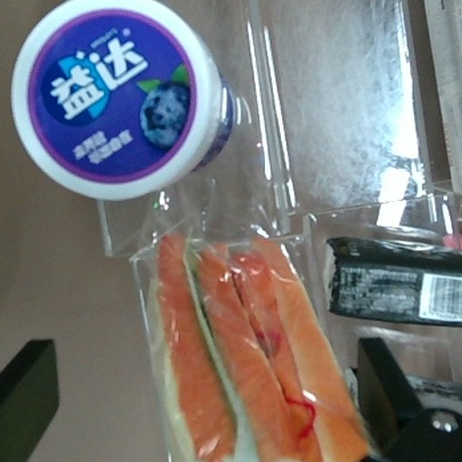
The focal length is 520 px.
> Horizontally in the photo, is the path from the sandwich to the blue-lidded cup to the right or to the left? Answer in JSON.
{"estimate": "left"}
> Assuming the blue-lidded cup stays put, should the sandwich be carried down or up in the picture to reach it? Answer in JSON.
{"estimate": "up"}
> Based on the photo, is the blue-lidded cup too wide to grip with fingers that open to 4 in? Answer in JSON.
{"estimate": false}
